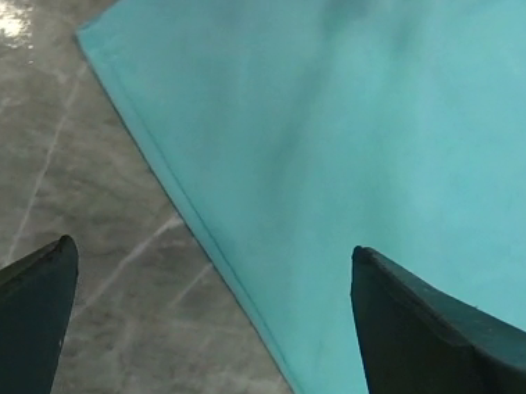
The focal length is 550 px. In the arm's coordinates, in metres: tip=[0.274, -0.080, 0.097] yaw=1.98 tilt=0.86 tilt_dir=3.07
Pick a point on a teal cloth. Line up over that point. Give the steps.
Teal cloth: at (419, 64)
Going straight down, the gripper lands at: (123, 207)
Offset right in the image ≈ 0.154 m
Offset up in the image ≈ 0.065 m
Image right, in the arm's axes = (cos(yaw), sin(yaw)) = (cos(1.98), sin(1.98)) = (-0.398, 0.917)
Image up, in the arm's axes = (-sin(yaw), cos(yaw)) = (-0.917, -0.398)
Move = offset right × image right + offset up × image up = 0.154 × (-0.398, 0.917) + 0.065 × (-0.917, -0.398) = (-0.121, 0.115) m
New position = tip + move = (0.274, -0.080) + (-0.121, 0.115) = (0.153, 0.035) m
Length of the move = √((-0.121)² + 0.115²) = 0.167 m
Lined up before the move (within 0.02 m)? 0.167 ≥ 0.02, so no
